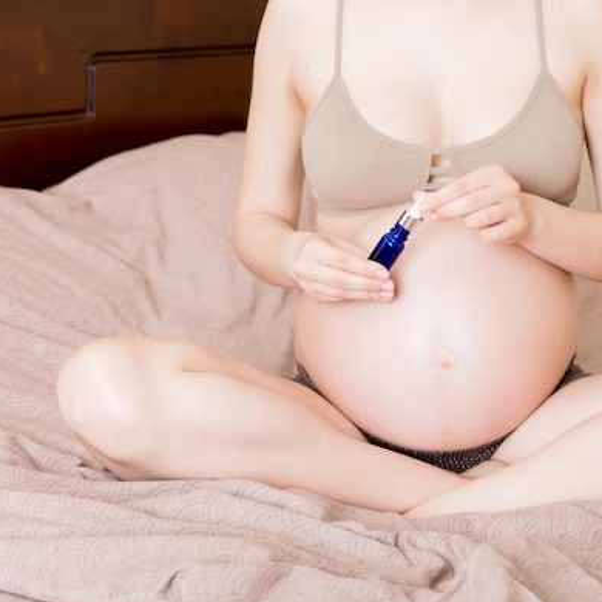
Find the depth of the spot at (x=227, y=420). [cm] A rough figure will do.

197

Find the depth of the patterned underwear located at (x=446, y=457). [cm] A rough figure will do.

212

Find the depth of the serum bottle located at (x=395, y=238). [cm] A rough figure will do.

199

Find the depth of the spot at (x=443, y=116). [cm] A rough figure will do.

216

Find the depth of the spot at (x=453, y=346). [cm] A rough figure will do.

205

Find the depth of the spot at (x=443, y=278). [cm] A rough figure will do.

206

